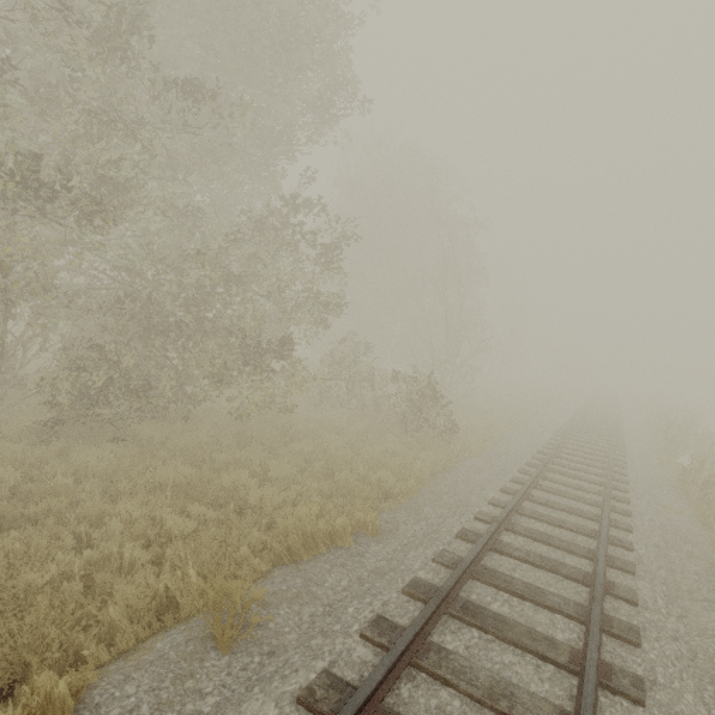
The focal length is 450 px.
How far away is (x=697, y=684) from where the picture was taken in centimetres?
485

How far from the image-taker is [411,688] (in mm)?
4066

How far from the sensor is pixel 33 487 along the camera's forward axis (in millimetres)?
7780

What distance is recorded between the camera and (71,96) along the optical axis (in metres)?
9.11

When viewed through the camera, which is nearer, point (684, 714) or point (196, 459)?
point (684, 714)

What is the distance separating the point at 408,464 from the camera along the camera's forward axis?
457 inches

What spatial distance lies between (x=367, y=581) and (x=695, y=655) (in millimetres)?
3943

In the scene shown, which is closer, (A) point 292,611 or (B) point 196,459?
(A) point 292,611

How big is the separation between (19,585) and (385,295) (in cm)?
2545

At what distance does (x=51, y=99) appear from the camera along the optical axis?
334 inches

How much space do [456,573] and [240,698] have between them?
2.83 metres

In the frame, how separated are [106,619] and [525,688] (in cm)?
426

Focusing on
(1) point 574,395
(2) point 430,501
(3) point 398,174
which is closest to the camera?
(2) point 430,501

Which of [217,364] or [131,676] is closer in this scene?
[131,676]

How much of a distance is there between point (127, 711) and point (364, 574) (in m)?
3.02

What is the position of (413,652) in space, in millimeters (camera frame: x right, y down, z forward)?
(544, 2783, 4410)

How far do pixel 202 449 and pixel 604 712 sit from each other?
8877 mm

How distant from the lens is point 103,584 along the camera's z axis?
18.3 ft

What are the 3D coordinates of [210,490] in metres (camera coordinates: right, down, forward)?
(-2.66, 2.41, 8.48)

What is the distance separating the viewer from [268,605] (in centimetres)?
514

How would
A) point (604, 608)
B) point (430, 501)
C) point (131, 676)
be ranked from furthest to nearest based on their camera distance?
point (430, 501) → point (604, 608) → point (131, 676)

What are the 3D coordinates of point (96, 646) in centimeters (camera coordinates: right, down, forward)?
(-249, 276, 457)

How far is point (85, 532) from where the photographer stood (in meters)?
6.72
